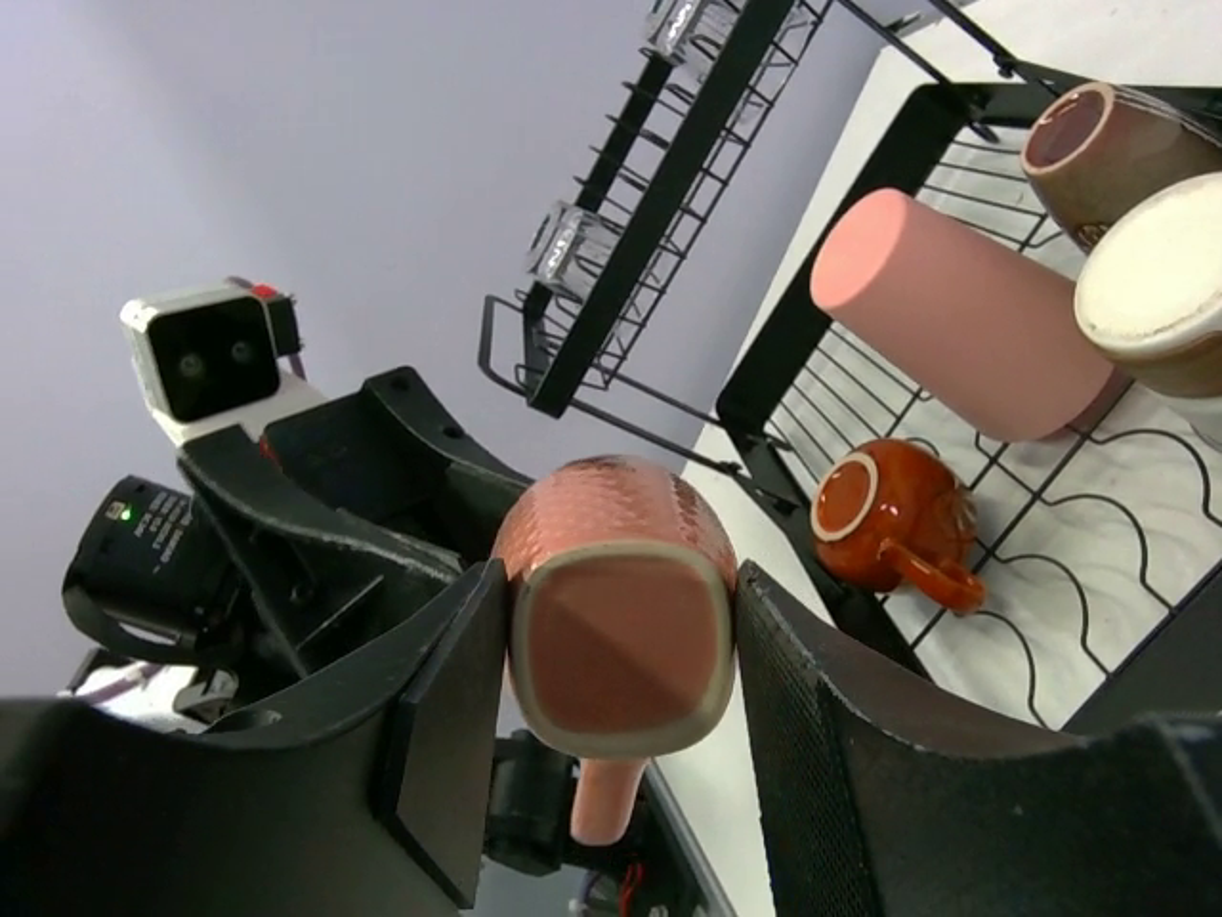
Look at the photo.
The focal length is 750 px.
Would it be incorrect to say the pink mug located at (617,554) sits farther from the lens than the salmon-pink tumbler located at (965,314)? Answer: yes
Once the photo is flipped top to bottom, which side of the frame holds the salmon-pink tumbler, left or right? Answer: right
Of the two upright gridlines in a rule-of-thirds overlay, which one, left or right, is more distant from the salmon-pink tumbler? Answer: left
If the pink mug located at (617,554) and the orange-red mug located at (892,514) swapped places, which one would move rightward in the picture, the pink mug located at (617,554) or the orange-red mug located at (892,514)? Answer: the pink mug
Consider two statements: the pink mug located at (617,554) is to the right of the orange-red mug located at (892,514), and the pink mug located at (617,554) is to the left of the orange-red mug located at (892,514). Which statement holds, the second claim or the first claim? Answer: the second claim
